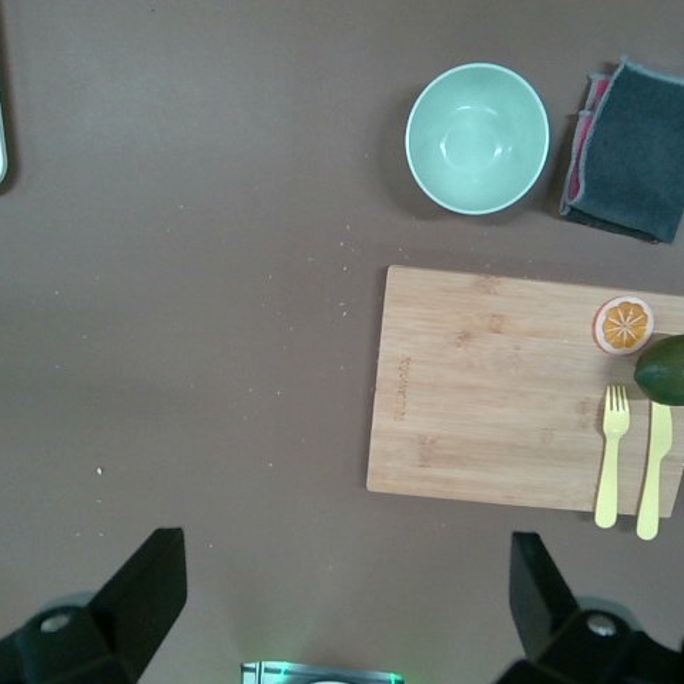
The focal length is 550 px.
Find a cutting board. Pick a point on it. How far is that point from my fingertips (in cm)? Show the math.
Where the fingertips would meet: at (353, 545), depth ≈ 16.4 cm
Cutting board: at (495, 374), depth ≈ 54.9 cm
Forward = object depth − fingertip depth = 54.9 − 16.4 = 38.5 cm
Right of the fingertips ≈ 11.6 cm
Down from the fingertips ≈ -3.0 cm
Total distance = √(forward² + right² + down²) = √(38.5² + 11.6² + (-3.0)²) = 40.3 cm
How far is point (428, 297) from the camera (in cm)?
53.2
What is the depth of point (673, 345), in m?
0.499
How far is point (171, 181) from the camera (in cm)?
52.3
